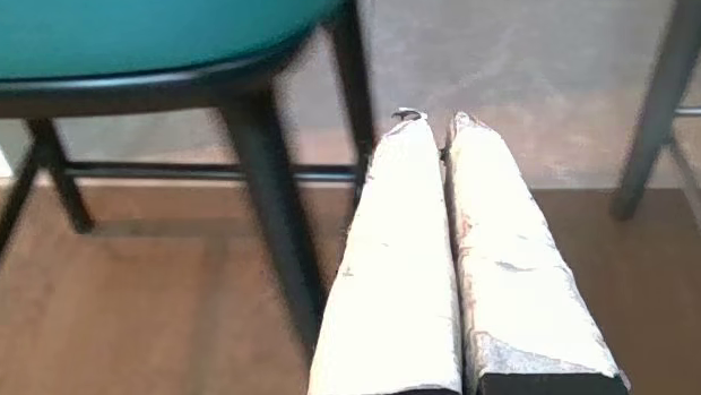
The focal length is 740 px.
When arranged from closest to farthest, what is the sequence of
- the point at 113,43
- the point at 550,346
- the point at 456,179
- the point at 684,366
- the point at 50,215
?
the point at 550,346 → the point at 456,179 → the point at 113,43 → the point at 684,366 → the point at 50,215

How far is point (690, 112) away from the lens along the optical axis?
40.21 inches

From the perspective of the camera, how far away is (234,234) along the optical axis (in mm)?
989

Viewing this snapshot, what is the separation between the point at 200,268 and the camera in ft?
3.125

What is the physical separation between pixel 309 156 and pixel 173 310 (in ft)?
1.010

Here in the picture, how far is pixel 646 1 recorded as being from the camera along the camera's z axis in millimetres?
1335

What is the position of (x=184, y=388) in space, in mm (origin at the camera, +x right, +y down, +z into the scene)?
(-184, 215, 836)

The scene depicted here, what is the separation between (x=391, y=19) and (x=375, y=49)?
0.296 feet

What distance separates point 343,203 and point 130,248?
29.1 cm

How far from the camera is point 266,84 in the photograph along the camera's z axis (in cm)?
35.9

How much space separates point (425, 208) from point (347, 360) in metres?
0.032

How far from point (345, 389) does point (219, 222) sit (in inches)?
37.13

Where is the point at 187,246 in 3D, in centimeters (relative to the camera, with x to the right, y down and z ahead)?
(-21.4, 6.4, 98.0)

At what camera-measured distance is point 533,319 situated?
8.7 centimetres

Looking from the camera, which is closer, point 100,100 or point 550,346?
point 550,346

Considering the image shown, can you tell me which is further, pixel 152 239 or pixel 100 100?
pixel 152 239

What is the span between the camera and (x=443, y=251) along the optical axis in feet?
0.329

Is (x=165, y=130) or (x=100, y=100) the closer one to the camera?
(x=100, y=100)

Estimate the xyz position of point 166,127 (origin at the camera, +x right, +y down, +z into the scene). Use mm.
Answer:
(-281, -109, 1142)

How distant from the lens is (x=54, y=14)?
0.290 meters

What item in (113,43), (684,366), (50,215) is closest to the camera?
(113,43)

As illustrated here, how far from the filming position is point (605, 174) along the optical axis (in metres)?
1.040

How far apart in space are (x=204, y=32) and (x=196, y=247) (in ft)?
2.278
